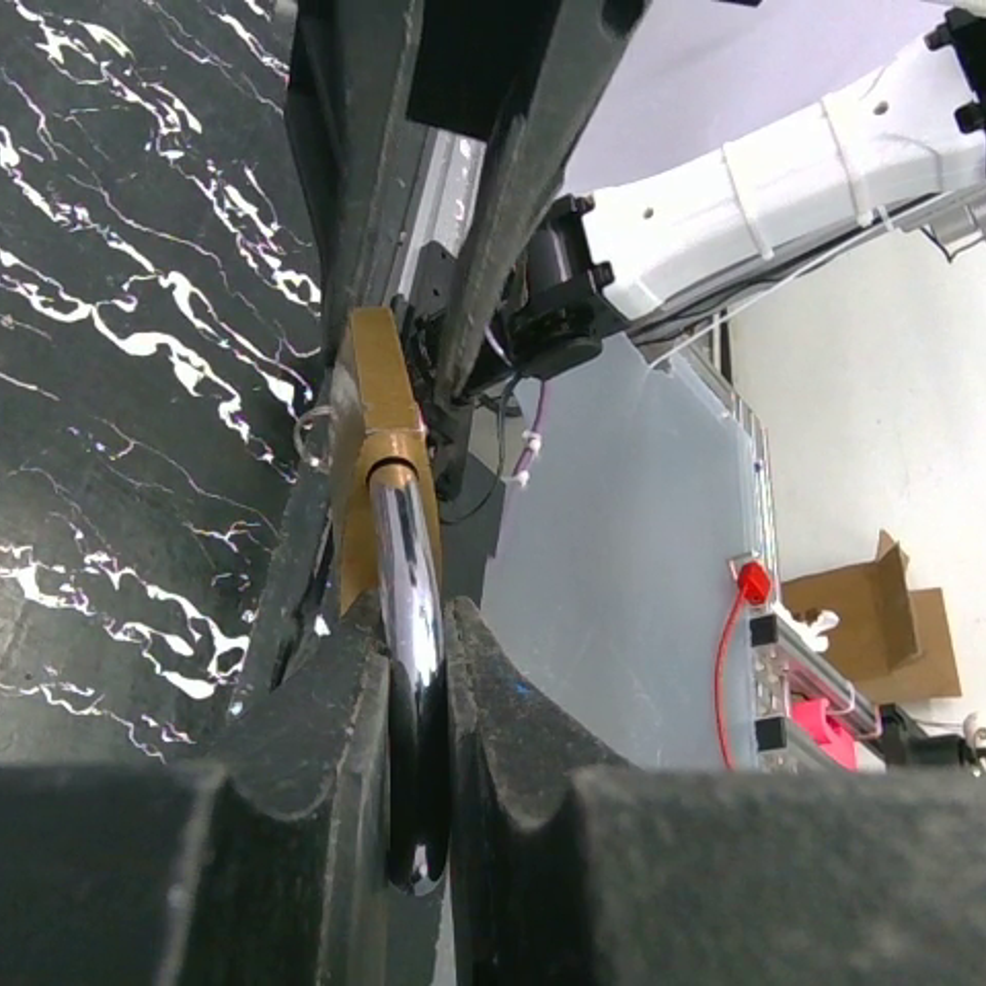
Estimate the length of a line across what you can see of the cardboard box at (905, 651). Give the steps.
True size ≈ 37.6 cm
Endpoints: (840, 569), (942, 698)
Size in the image = sqrt((942 - 840)^2 + (698 - 569)^2) = 164 px
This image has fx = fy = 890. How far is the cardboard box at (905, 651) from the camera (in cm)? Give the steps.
Distance = focal length * true size / size in the image = 890 * 37.6 / 164 = 204.0 cm
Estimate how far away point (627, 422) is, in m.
0.815
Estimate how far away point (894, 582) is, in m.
2.134
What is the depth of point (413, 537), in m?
0.127
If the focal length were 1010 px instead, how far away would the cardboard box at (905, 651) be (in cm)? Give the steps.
Distance = focal length * true size / size in the image = 1010 * 37.6 / 164 = 231.6 cm
